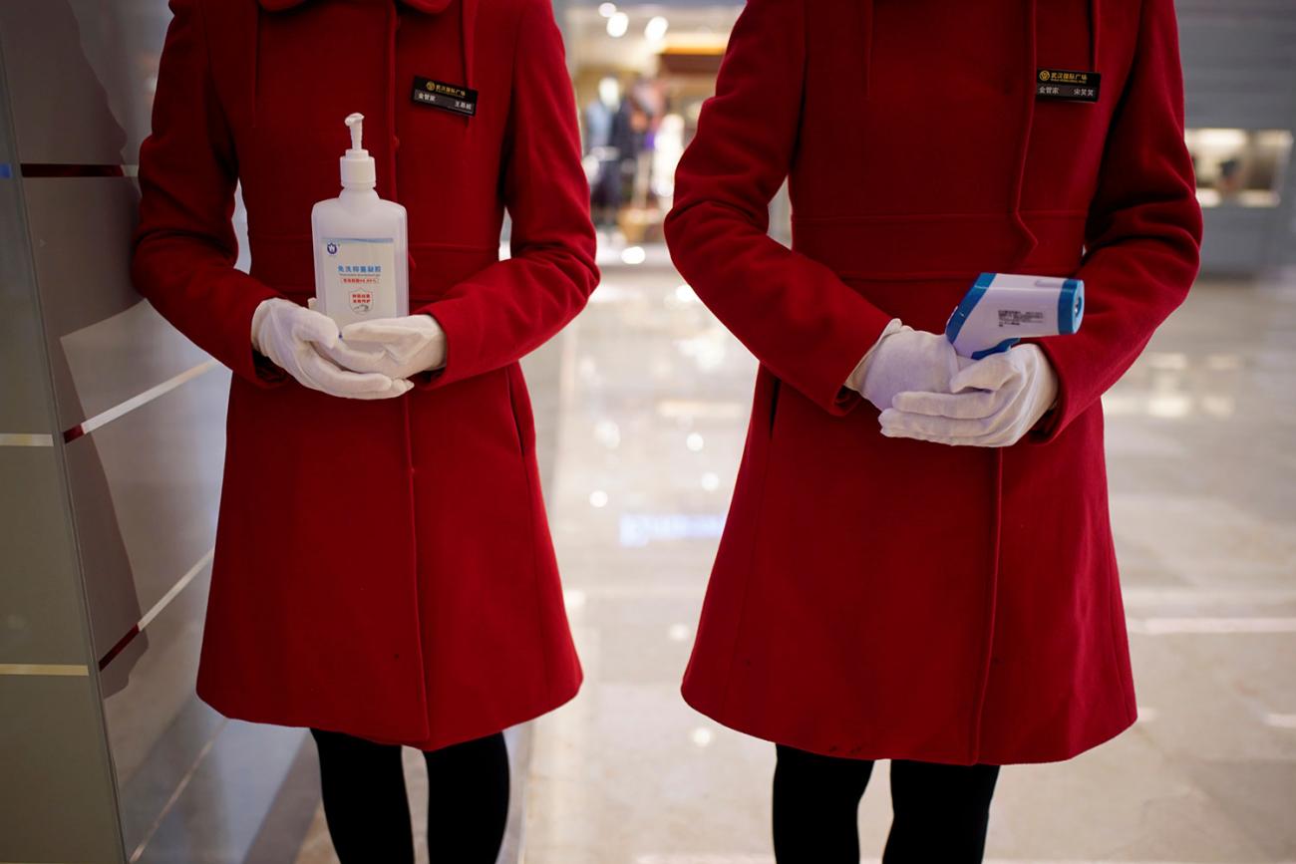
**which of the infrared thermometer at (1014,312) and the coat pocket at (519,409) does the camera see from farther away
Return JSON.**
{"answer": "coat pocket"}

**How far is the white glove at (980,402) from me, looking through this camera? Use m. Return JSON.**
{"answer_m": 1.32}

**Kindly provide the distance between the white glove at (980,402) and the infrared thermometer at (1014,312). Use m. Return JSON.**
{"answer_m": 0.09}

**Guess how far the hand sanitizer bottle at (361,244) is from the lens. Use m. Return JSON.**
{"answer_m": 1.42}

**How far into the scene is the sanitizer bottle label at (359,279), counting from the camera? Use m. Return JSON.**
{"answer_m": 1.44}

